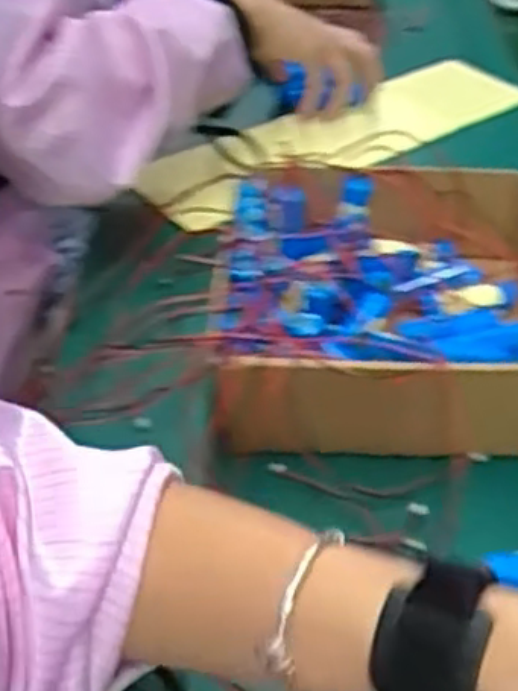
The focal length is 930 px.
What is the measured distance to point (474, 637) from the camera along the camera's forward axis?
29.0 centimetres

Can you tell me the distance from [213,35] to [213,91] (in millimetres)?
54

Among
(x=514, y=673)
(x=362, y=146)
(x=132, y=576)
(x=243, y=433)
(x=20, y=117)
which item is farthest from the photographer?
(x=362, y=146)

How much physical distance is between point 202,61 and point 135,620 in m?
0.414

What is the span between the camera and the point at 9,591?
0.332 meters

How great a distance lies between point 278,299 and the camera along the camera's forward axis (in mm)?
532

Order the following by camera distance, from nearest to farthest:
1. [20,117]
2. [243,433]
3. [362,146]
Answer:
[243,433], [20,117], [362,146]

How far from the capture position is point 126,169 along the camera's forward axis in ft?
2.034

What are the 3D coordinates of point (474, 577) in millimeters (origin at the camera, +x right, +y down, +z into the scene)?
(70, 75, 304)

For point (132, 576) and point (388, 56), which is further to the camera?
point (388, 56)

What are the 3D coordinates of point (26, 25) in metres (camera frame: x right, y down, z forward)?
(-0.145, -0.201, 0.581)

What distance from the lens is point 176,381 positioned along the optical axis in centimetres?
50.3

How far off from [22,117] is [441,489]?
34.2cm

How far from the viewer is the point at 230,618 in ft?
1.106

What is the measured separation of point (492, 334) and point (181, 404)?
0.683ft

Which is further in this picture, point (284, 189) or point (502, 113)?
point (502, 113)

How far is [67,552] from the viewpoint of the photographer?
0.336 m

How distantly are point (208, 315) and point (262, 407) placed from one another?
0.059 m

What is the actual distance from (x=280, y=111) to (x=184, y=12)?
0.218 metres

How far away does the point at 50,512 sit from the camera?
346mm

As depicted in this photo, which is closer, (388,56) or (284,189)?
(284,189)

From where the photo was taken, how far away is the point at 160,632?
352 mm

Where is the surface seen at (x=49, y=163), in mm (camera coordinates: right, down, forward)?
(-135, -118, 604)
